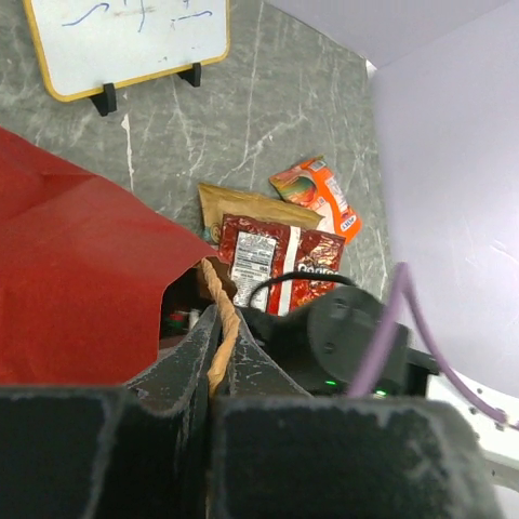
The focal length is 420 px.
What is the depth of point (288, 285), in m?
0.573
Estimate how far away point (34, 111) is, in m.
0.455
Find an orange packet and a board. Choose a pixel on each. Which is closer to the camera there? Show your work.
Orange packet: pixel (309, 186), depth ≈ 69.4 cm
Board: pixel (93, 43), depth ≈ 45.2 cm
Depths: 45.2 < 69.4
Answer: board
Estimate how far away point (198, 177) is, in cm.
59.2
